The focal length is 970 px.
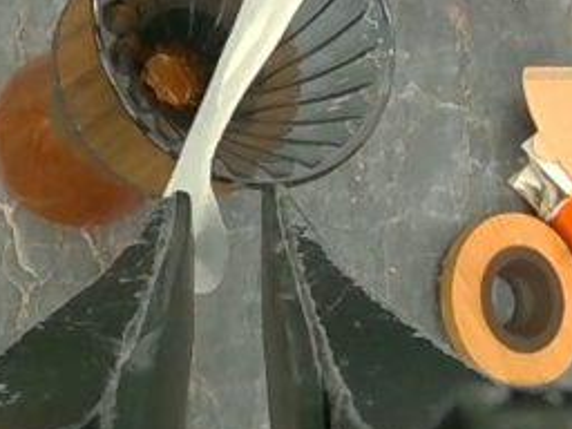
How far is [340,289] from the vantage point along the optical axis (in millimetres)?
104

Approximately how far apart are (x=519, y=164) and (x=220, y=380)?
0.801 feet

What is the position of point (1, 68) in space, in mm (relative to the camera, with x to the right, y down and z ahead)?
(-141, -72, 467)

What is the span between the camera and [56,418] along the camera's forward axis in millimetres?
71

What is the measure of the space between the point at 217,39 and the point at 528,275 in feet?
0.97

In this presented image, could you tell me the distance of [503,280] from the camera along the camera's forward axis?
1.963 feet

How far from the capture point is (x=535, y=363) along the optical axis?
0.57 m

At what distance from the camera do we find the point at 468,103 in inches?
23.82

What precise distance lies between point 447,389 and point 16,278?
0.41m

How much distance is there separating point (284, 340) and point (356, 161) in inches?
18.50

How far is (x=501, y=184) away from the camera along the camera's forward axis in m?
0.61

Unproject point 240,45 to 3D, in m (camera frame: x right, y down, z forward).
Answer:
(-0.008, -0.031, 0.173)

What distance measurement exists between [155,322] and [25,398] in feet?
0.07

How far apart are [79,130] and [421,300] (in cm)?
28.7

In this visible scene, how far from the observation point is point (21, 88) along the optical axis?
1.498 feet

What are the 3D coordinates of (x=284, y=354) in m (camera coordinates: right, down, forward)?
(0.000, 0.013, 0.092)

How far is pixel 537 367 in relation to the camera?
0.57 metres

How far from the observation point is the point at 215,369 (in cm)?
50.2
